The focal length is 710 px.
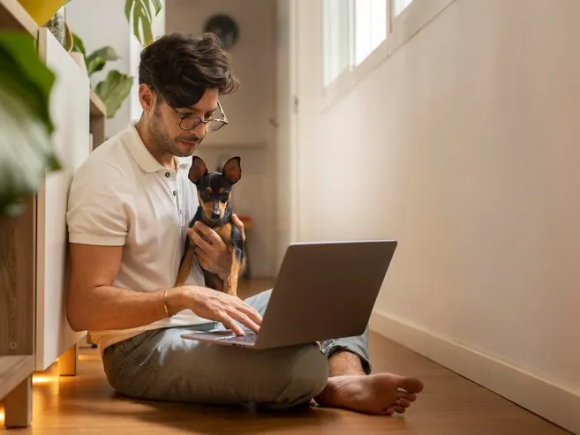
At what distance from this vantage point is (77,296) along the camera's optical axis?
5.22ft

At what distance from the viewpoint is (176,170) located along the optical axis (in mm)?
1836

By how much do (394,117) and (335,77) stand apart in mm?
1638

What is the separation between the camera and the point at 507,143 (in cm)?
182

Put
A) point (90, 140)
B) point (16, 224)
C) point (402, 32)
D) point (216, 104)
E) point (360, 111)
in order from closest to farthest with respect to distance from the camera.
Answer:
1. point (16, 224)
2. point (216, 104)
3. point (90, 140)
4. point (402, 32)
5. point (360, 111)

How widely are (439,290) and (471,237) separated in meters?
0.36

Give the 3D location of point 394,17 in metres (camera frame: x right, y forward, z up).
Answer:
(0.44, 3.00, 0.84)

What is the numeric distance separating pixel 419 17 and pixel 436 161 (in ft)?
1.86

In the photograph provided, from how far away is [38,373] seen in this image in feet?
6.92

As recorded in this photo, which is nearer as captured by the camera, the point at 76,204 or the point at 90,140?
the point at 76,204

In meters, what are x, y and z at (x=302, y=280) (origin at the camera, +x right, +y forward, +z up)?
(0.02, 1.44, -0.13)

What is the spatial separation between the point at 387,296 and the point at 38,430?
76.0 inches

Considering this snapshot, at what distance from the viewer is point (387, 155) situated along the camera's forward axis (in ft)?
9.93

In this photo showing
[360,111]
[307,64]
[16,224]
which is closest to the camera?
[16,224]

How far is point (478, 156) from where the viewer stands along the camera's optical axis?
2.02 meters

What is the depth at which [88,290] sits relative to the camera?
61.5 inches

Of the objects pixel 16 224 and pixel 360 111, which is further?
pixel 360 111

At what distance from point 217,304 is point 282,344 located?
6.4 inches

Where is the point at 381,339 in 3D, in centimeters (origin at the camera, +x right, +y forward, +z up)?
(38, 299, -51)

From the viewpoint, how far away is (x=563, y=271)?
1538mm

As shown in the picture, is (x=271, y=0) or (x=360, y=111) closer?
(x=360, y=111)

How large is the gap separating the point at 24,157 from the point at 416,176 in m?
2.42

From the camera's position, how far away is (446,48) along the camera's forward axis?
2.33 metres
